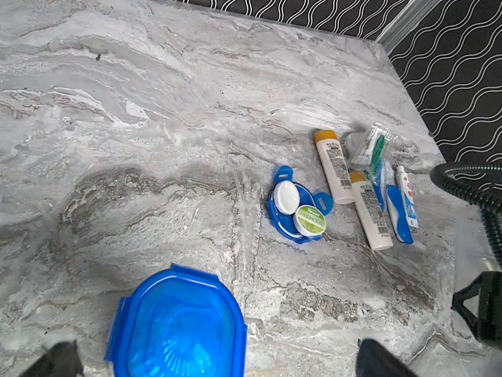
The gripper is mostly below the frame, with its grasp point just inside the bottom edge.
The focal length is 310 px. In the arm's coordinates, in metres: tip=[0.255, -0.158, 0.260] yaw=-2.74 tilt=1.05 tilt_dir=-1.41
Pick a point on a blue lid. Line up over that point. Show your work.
Blue lid: pixel (176, 351)
Spot straight below the gripper: (147, 369)
Gap right in the image: about 0.016 m
Gap up in the image: about 0.010 m
Image right, in the arm's axes = (cos(yaw), sin(yaw)) = (cos(-2.74), sin(-2.74)) = (-0.920, -0.391)
Image up, in the arm's axes = (-sin(yaw), cos(yaw)) = (0.391, -0.920)
Move = gap right * image right + gap up * image up = 0.016 * (-0.920, -0.391) + 0.010 * (0.391, -0.920) = (-0.011, -0.015) m
Goal = tip + move = (0.255, -0.158) + (-0.011, -0.015) = (0.244, -0.173) m
Distance to move = sqrt((-0.011)^2 + (-0.015)^2) = 0.019 m
Lined up already (within 0.02 m)? 0.019 < 0.02, so yes
